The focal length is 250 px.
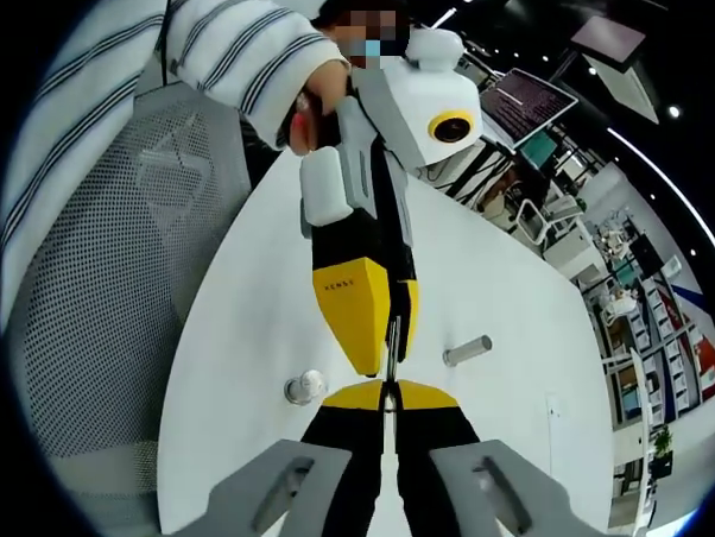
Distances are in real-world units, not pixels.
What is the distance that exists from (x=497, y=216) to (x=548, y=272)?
153.9cm

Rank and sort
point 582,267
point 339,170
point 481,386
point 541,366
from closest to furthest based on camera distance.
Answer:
1. point 339,170
2. point 481,386
3. point 541,366
4. point 582,267

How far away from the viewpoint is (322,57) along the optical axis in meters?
0.11

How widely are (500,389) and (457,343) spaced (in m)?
0.11

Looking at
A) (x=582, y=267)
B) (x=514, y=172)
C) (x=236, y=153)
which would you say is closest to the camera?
(x=236, y=153)

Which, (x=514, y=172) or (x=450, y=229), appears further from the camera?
(x=514, y=172)

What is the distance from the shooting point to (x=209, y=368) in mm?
180

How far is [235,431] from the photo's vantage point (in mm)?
160

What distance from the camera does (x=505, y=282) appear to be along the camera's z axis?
463 millimetres

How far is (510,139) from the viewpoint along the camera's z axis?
47.4 cm

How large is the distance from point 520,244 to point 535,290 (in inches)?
6.70

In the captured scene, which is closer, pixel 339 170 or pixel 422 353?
pixel 339 170

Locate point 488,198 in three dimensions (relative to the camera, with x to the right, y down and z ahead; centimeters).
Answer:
(118.2, -63.9, 200.8)

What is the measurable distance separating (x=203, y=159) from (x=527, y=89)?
77.7 centimetres

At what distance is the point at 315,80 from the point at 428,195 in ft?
1.41

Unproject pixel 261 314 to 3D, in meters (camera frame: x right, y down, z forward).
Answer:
(-0.094, 0.044, 0.231)

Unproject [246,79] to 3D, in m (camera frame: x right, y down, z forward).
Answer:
(-0.074, -0.121, 0.116)

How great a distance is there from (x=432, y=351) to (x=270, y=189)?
304 mm

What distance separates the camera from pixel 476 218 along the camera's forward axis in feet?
1.84

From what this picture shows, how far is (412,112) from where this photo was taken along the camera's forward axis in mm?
111

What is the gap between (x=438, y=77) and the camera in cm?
9.7

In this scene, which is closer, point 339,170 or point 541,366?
point 339,170

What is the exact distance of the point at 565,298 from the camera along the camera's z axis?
0.62m
